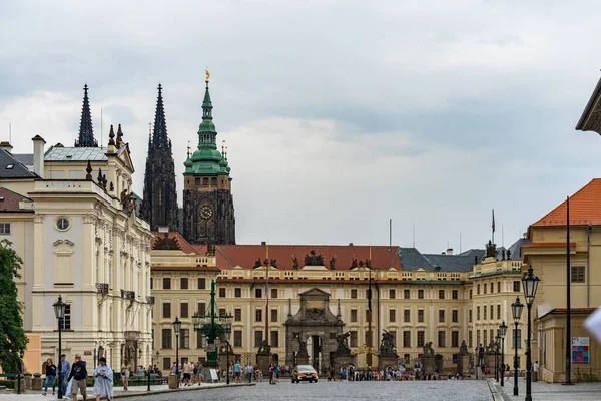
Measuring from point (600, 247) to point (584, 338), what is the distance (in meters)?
18.3

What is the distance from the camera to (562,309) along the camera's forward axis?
2382 inches

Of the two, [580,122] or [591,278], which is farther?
[591,278]

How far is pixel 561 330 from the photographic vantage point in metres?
60.9

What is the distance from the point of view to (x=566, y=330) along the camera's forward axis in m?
60.2

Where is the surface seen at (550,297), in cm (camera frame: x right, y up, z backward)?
(1321, -511, -7844)

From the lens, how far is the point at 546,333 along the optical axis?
66188mm

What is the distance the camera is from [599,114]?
43.1m

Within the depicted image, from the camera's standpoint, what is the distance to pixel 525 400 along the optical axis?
136ft

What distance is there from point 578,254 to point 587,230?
5.04ft

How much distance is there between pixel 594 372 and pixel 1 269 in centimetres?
2675

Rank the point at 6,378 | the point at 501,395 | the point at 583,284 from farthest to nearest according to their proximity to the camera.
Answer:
the point at 583,284
the point at 6,378
the point at 501,395

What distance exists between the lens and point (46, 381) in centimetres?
5469

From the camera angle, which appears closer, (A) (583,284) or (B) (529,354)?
(B) (529,354)

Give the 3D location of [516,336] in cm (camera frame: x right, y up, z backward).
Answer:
(864, -543, -5941)

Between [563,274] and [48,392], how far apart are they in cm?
3231

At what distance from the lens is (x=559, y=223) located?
7856 cm

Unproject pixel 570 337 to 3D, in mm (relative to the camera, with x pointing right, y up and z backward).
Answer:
(10711, -5425, -58875)

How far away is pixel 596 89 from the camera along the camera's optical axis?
133 ft

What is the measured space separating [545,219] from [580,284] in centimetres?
426

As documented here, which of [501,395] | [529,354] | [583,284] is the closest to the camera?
[529,354]

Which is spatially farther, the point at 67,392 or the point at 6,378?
the point at 6,378

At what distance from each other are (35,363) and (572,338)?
1249 inches
